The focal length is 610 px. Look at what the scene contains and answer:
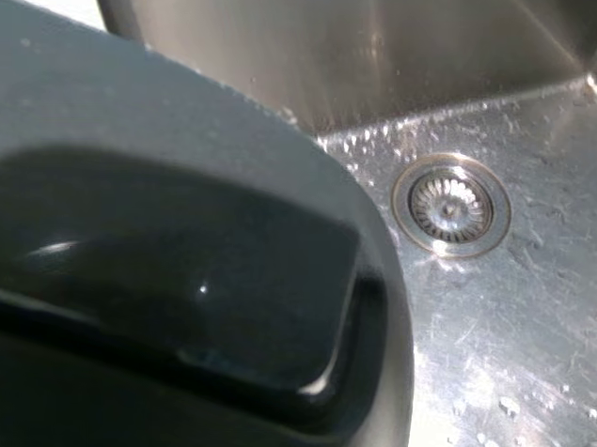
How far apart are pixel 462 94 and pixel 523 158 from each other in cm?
9.2

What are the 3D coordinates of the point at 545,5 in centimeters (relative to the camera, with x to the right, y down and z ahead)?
(23.2, -20.6, 55.3)

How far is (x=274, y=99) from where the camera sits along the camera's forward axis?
556 millimetres

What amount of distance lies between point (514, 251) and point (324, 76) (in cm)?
23.8

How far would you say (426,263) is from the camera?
55.4 centimetres

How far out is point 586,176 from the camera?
1.941ft

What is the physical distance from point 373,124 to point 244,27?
183 mm

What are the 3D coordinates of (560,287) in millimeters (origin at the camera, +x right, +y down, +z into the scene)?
(244, 59, 537)

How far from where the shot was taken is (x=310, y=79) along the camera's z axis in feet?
1.814

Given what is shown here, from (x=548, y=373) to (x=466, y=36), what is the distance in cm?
31.4

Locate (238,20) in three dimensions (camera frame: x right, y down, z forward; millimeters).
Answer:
(-42, -153, 483)

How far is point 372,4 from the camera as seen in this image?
1.647ft

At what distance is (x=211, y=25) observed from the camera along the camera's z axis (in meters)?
0.479

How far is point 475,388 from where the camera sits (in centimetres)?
49.4

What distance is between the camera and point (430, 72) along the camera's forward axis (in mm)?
581

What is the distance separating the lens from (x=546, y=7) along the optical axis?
555 mm
